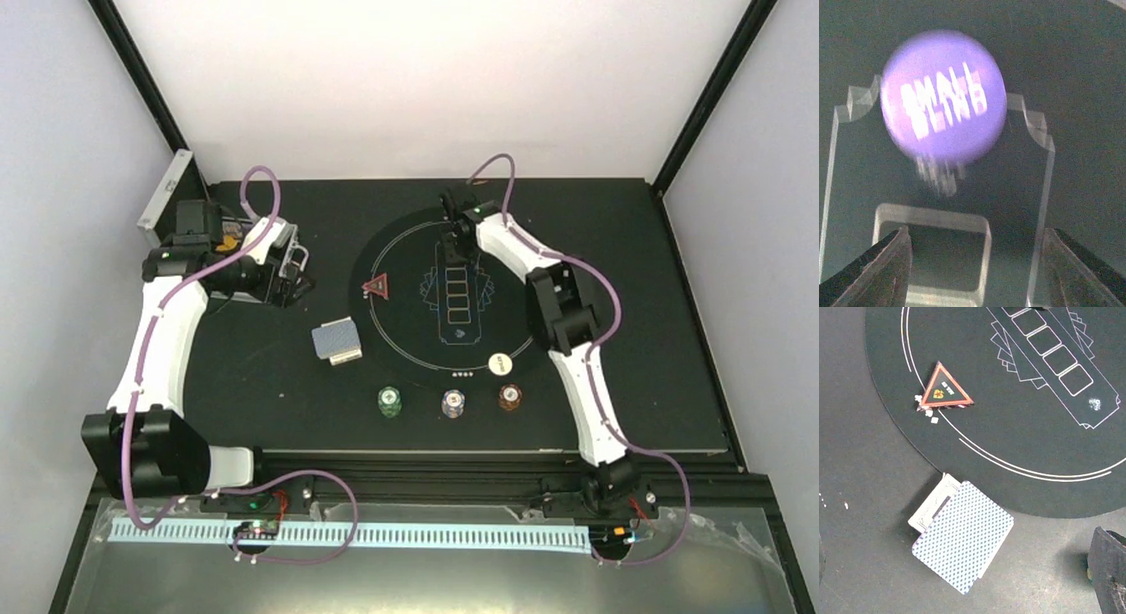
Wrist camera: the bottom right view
### Set the gripper width for the cards at x=963, y=546: how wide is it?
About 8.7 cm.

### Can you tell me which is farther away, the round mat at x=938, y=331 or the cards at x=963, y=546?
The round mat.

